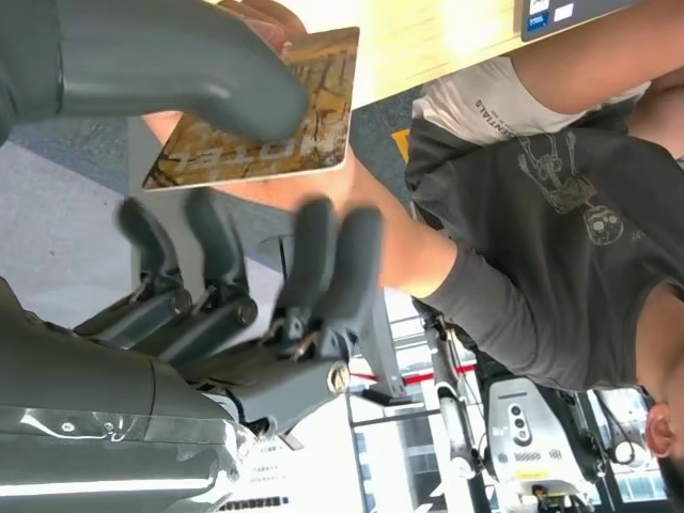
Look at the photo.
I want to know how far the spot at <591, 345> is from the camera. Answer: 55.9cm
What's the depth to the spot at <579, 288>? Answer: 56.6cm
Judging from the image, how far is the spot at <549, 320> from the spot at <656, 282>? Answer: 12.6cm
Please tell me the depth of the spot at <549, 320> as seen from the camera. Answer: 55.9cm
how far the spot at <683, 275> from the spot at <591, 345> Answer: 12.8cm
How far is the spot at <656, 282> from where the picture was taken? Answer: 54.7cm
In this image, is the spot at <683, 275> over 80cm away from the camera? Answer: No
